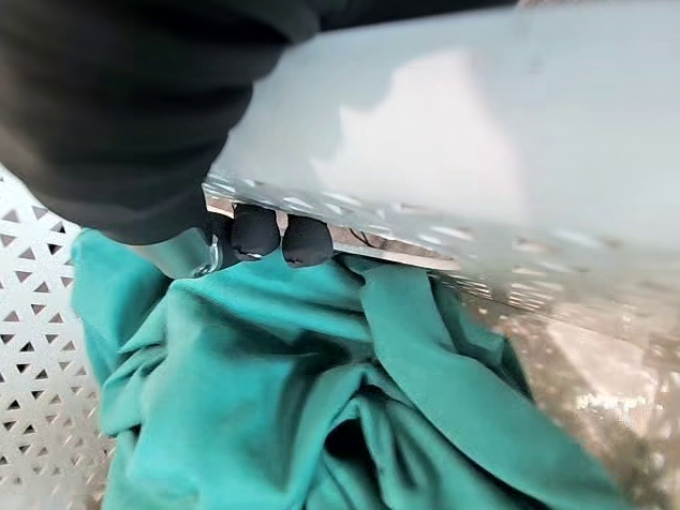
How far from the camera would you say pixel <674, 447> is? -> 13.0 centimeters, roughly.
Depth estimate for pixel <265, 443>, please. -> About 9.7 centimeters from the camera.
How long would a straight line from pixel <516, 476> to pixel <146, 159> be? -> That's roughly 11.6 centimeters.
Is it the case that pixel <146, 159> is closer to the camera than pixel <516, 476>? -> Yep.
From where this photo was taken, how far away is pixel <533, 409>? -> About 10.4 centimeters.
